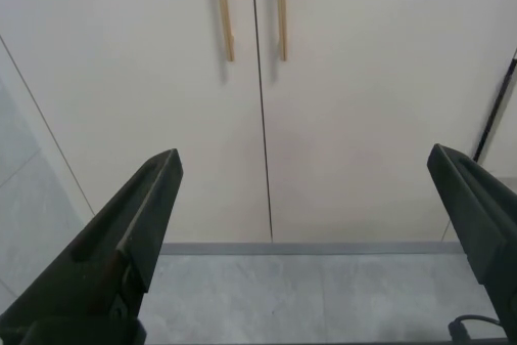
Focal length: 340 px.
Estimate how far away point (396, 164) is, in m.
0.65
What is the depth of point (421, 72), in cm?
53.2
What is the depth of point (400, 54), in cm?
51.5
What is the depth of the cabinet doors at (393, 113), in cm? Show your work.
Actual size ≈ 38.4 cm
Edge pixels: (265, 113), (487, 113)
Size in pixels = 487 − 265 = 222 px
Depth = focal length × actual size / size in pixels = 340 × 38.4 / 222 = 58.8 cm
